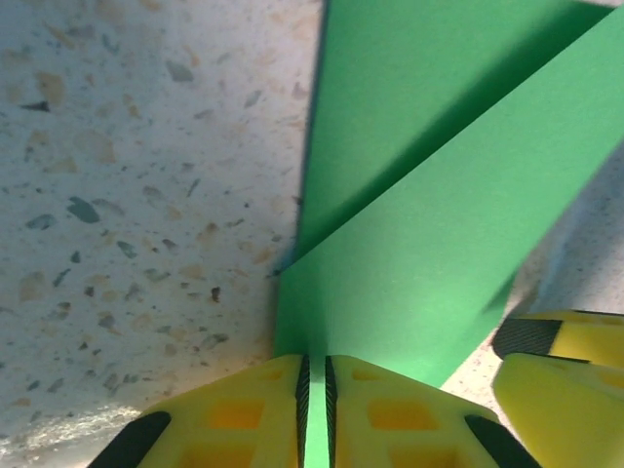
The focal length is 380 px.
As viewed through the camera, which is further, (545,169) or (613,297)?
(613,297)

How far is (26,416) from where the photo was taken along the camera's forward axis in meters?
0.07

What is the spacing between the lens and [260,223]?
77 mm

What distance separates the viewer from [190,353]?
81 millimetres

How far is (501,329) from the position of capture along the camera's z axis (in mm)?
153

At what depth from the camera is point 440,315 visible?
0.13 metres

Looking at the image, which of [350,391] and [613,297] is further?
[613,297]

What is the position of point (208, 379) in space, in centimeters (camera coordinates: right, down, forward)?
(-2.4, 3.4, 8.7)

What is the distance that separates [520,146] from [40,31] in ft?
0.39

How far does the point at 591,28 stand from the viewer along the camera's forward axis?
4.24 inches

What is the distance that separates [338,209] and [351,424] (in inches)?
1.76

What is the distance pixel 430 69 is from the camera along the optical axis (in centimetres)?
8.5

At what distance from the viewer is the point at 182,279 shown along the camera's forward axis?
0.240 ft

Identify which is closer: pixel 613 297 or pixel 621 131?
pixel 621 131

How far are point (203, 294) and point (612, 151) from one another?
6.20 inches

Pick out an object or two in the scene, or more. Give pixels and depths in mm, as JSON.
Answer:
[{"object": "paper", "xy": [429, 224], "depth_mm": 107}]

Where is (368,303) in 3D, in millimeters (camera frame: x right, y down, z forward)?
(15, 19, 105)

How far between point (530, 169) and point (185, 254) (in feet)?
0.36
